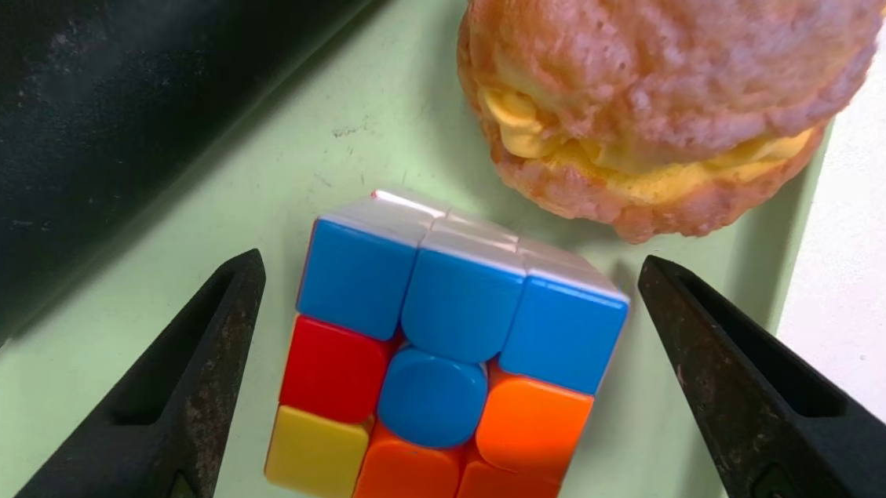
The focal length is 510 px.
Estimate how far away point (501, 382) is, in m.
0.090
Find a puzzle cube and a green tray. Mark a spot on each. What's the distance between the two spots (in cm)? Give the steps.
Puzzle cube: at (461, 320), depth ≈ 8.7 cm
Green tray: at (366, 126), depth ≈ 13.5 cm
Gap across the image ≈ 5.3 cm
Depth gap = 13.5 − 8.7 = 4.8 cm
Total distance = √(gap across the image² + depth gap²) = √(5.3² + 4.8²) = 7.2 cm
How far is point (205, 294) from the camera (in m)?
0.102
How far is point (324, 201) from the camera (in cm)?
14.1
